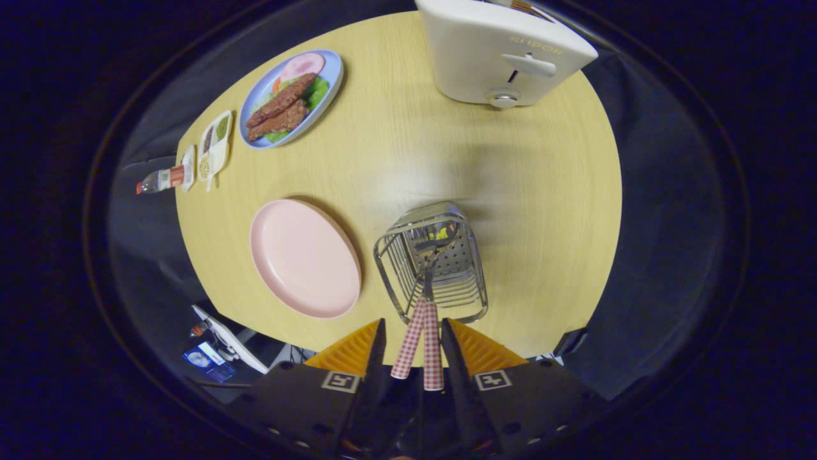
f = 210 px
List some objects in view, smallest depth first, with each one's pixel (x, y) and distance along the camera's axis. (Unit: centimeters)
cooked meat piece: [288, 120], 18.4 cm
pink oval plate: [299, 252], 27.5 cm

